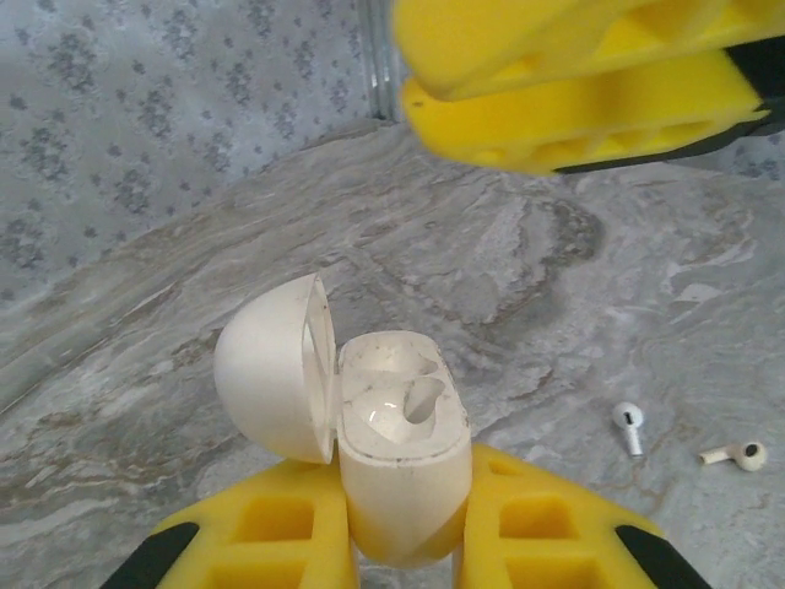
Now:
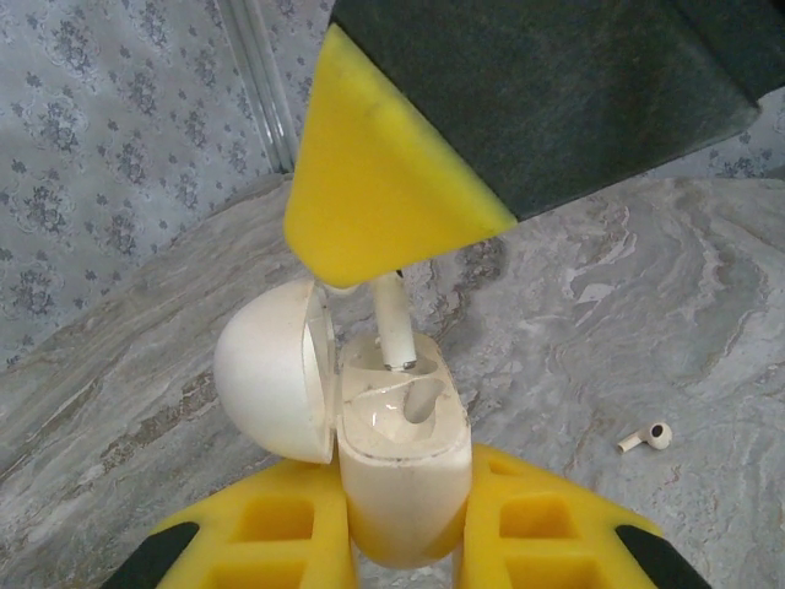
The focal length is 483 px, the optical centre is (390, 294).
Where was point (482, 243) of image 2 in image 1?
[578, 220]
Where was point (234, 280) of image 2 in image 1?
[318, 214]
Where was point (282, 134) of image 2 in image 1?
[387, 79]
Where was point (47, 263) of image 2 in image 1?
[149, 166]
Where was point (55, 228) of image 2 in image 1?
[161, 134]
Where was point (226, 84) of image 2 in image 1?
[341, 17]
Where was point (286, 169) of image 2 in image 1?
[384, 116]
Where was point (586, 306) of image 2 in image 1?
[686, 305]
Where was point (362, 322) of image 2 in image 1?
[440, 276]
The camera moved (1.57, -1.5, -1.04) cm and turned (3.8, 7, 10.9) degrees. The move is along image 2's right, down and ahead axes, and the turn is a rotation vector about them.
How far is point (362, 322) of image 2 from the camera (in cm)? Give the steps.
In image 1: (440, 276)
Lens distortion: small
Corrected for the turn = (440, 276) rotated by (-3.8, -7, -10.9) degrees = (380, 304)
Parallax in x = 380 - 362 = 18 px
Pixels from centre = 380 - 390 = -10 px
Depth = (focal length * move right - pixels from centre * move ahead) / parallax = (483 * 1.57 - (-10) * (-1.04)) / 18 = (758.31 - 10.4) / 18 = 747.91 / 18 = 41.6 cm
